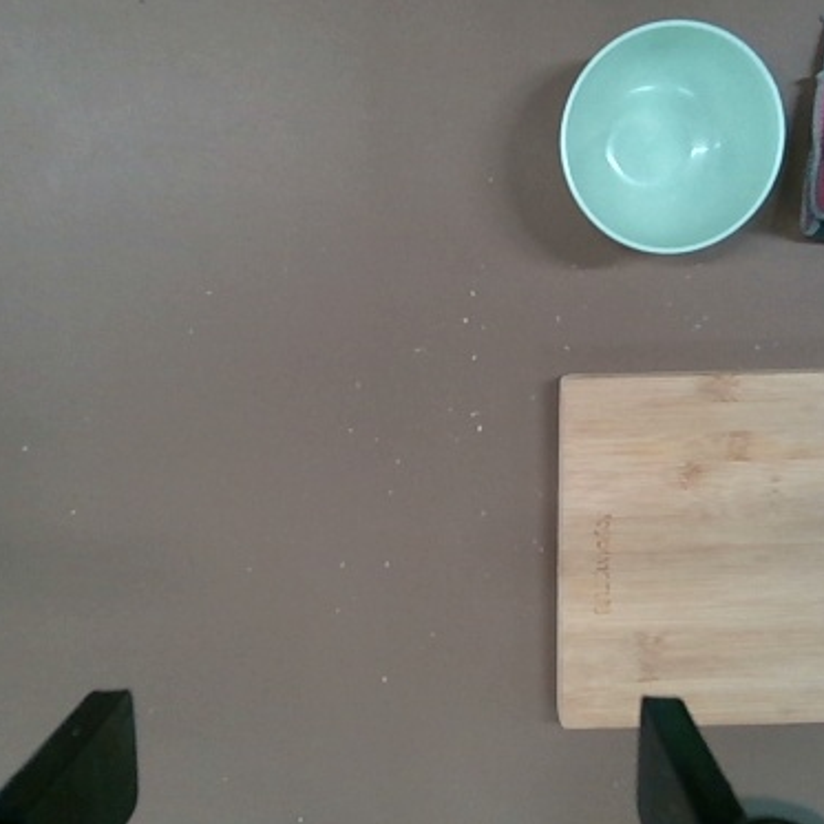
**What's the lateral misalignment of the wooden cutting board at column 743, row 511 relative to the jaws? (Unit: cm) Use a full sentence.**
Laterally, the wooden cutting board at column 743, row 511 lies away from the gripper tips by 19.6 cm right.

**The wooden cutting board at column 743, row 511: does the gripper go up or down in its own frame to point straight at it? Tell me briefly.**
You'd move down.

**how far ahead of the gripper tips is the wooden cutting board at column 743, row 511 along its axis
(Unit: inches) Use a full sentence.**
The forward distance from the fingertips along the approach axis to the wooden cutting board at column 743, row 511 is 14.3 in.

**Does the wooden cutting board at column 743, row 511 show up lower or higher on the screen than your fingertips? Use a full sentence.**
The wooden cutting board at column 743, row 511 is higher in the picture.

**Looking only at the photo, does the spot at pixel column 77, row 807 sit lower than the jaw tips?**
Yes.

